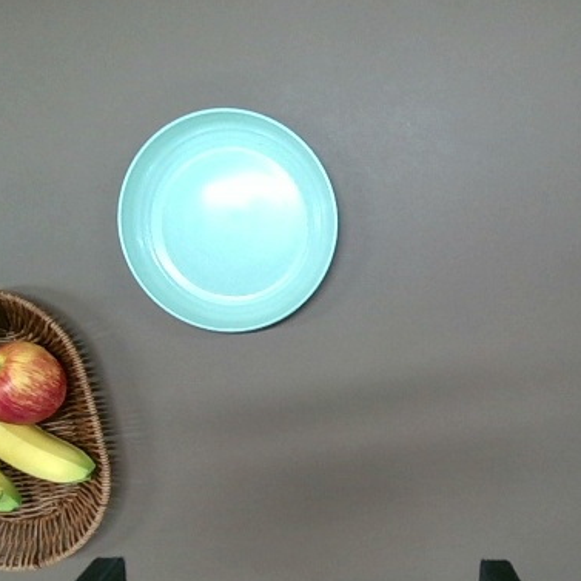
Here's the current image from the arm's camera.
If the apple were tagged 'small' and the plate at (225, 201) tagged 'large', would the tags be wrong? No
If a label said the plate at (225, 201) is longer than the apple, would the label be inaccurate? No
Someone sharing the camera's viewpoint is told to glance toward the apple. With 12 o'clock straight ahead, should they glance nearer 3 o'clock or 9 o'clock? 9 o'clock
